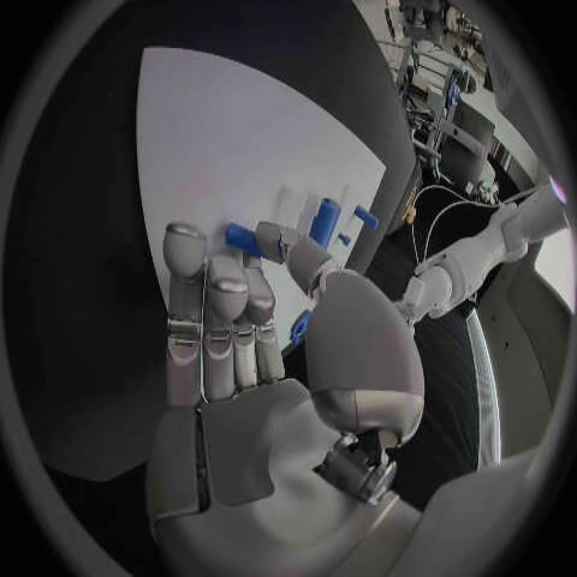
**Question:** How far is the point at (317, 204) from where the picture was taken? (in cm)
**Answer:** Around 18.4 cm.

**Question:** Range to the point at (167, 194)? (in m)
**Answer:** It's about 0.079 m away.

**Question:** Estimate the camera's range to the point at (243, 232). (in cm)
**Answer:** Its depth is about 12.2 cm.

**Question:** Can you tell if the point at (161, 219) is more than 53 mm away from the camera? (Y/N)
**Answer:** Y

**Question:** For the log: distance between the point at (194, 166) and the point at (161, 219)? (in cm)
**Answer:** It's about 3.4 cm.

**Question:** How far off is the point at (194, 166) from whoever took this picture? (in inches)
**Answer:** Depth: 3.2 in.

